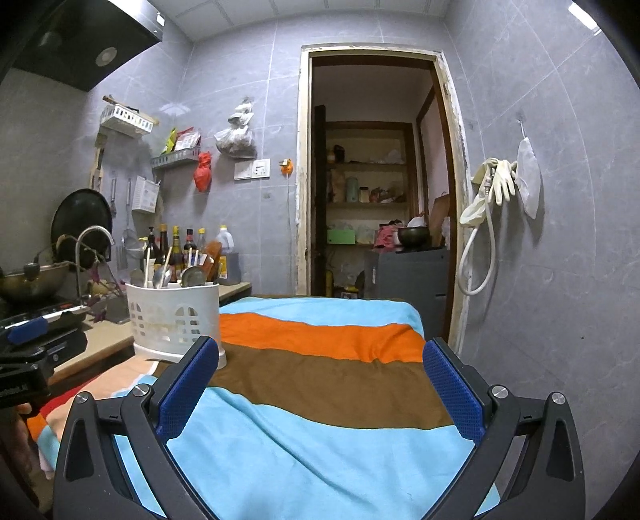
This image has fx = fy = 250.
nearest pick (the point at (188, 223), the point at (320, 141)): The point at (188, 223)
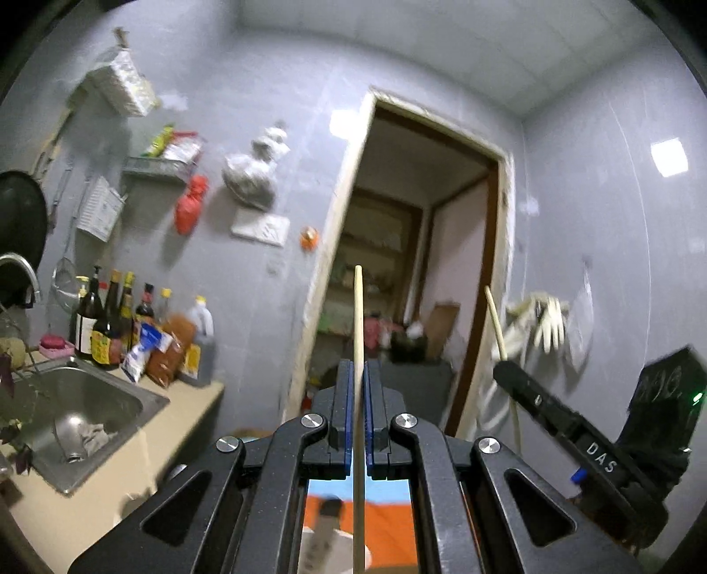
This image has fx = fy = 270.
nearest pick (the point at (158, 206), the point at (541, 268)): The point at (158, 206)
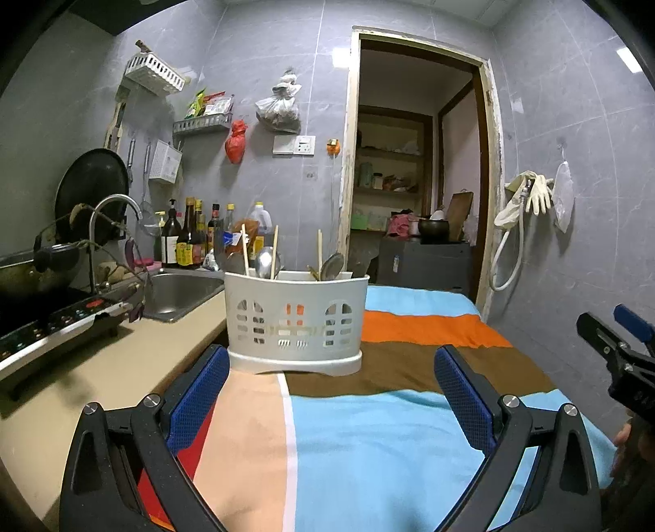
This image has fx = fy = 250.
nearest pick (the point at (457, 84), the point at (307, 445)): The point at (307, 445)
